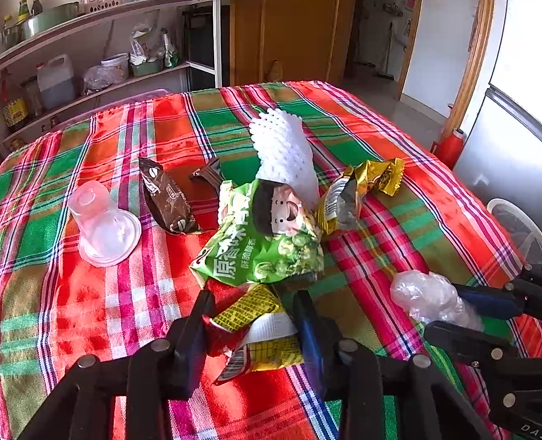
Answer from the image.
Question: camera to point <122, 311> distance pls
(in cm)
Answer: 11.2 centimetres.

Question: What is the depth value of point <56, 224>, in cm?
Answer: 14.8 centimetres.

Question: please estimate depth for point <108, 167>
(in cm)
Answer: 19.8 centimetres.

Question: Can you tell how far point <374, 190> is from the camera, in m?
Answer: 0.200 metres.

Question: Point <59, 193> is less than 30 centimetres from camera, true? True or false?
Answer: True.

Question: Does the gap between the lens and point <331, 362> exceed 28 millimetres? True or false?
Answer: True.

